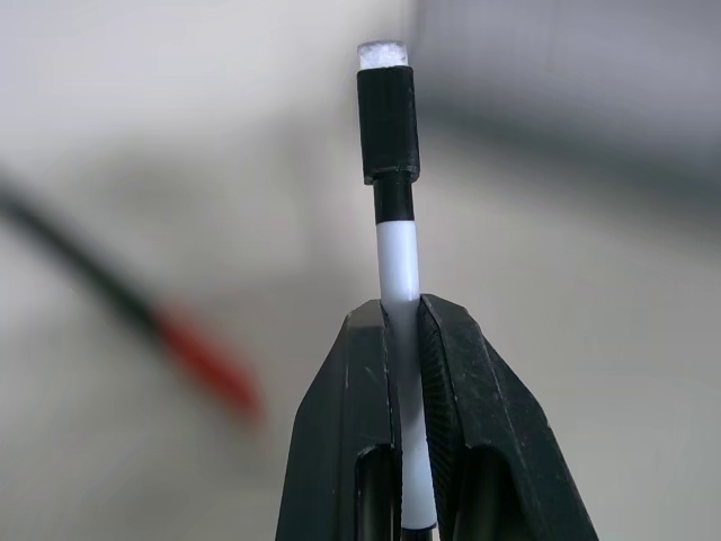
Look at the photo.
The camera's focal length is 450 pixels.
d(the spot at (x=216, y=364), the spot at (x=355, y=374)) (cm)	7.7
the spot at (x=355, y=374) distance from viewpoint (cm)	6.8
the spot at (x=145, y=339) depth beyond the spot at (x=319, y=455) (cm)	7.5
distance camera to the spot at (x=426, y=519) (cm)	8.7
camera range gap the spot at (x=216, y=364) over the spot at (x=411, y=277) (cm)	3.7
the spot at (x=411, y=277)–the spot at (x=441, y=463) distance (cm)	3.9
